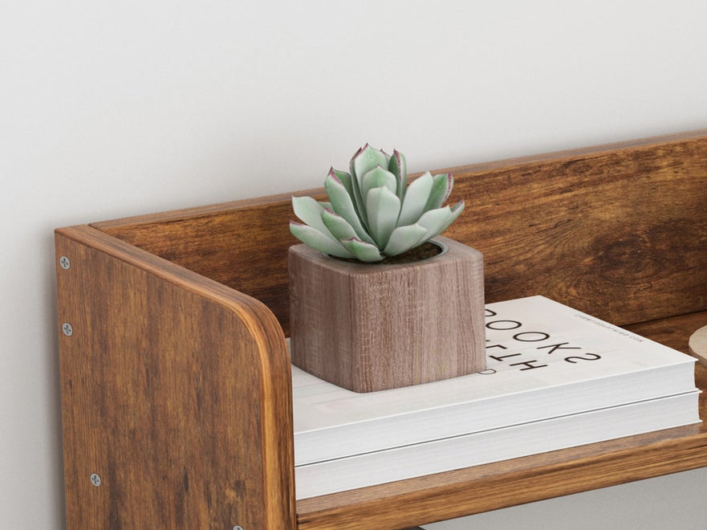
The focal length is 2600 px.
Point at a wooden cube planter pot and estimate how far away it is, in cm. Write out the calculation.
Location: (386, 317)
Edge pixels: (291, 321), (481, 315)
Size in the image = √((481 - 291)² + (321 - 315)²) = 190 px
Real size ≈ 10.1 cm
Distance from the camera = focal length · real size / size in the image = 2600 · 10.1 / 190 = 138.2 cm
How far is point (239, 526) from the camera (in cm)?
130.7
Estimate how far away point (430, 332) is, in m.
1.377
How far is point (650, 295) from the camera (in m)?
1.614
